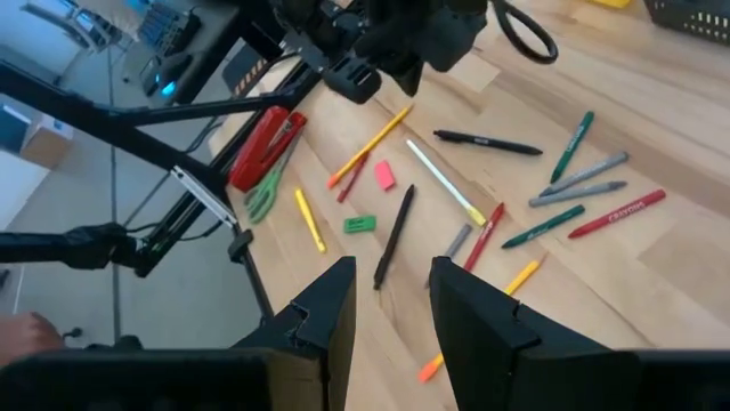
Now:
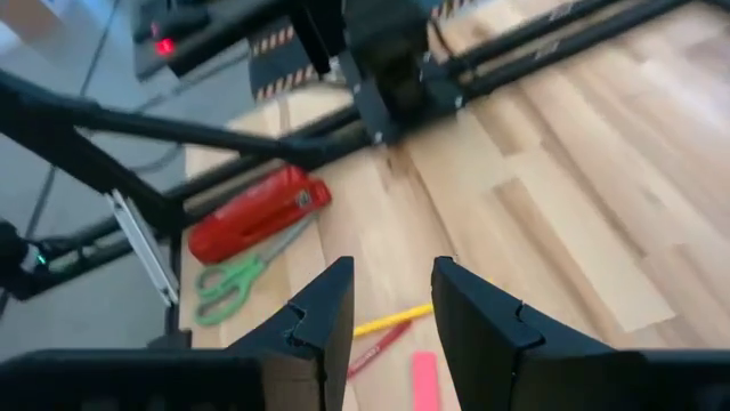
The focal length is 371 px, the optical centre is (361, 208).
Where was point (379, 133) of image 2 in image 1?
[320, 67]
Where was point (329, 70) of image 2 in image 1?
[280, 52]
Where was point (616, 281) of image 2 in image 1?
[470, 71]
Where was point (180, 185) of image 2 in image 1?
[214, 159]
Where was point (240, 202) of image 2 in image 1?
[250, 140]
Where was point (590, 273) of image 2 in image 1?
[456, 75]
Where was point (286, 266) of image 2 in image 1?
[293, 167]
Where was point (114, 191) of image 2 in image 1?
[175, 167]
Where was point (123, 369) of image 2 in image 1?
on the gripper
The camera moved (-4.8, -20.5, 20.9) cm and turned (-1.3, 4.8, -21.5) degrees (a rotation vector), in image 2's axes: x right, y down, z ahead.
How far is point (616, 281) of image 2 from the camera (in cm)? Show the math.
Match in image 1: (470, 71)
Lens distortion: small
Without the rotation = (470, 71) rotated by (1.3, -4.8, 21.5) degrees = (481, 108)
Parallax in y = 108 - 281 = -173 px
Pixels from centre = 108 - 208 = -100 px
Depth = (focal length × move down - pixels from centre × move ahead) / parallax = (371 × (-20.5) - (-100) × 20.9) / (-173) = (-7605.5 - (-2090)) / (-173) = -5515.5 / (-173) = 31.9 cm
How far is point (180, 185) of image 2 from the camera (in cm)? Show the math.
Match in image 1: (214, 159)
Lens distortion: small
Without the rotation = (214, 159) rotated by (1.3, -4.8, 21.5) degrees = (208, 90)
Parallax in y = 90 - 185 = -95 px
Pixels from centre = 90 - 208 = -118 px
Depth = (focal length × move down - pixels from centre × move ahead) / parallax = (371 × (-20.5) - (-118) × 20.9) / (-95) = (-7605.5 - (-2466.2)) / (-95) = -5139.3 / (-95) = 54.1 cm
